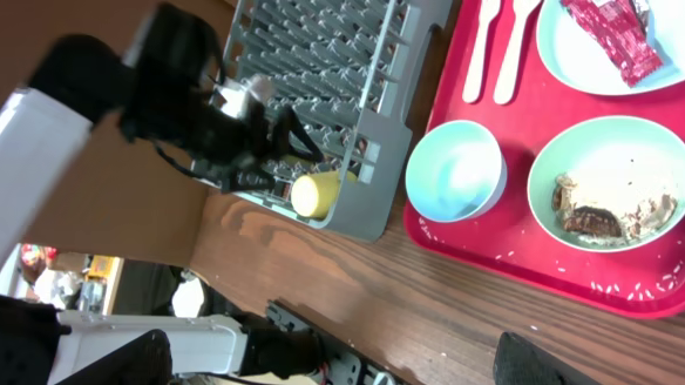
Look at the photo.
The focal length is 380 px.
I need to point straight at the plate located at 574,56. How much left/right, how much up/down? Round it. Answer in a sentence.

Getting the TCP in line with the plate located at 574,56 takes 25 cm to the right and 5 cm up.

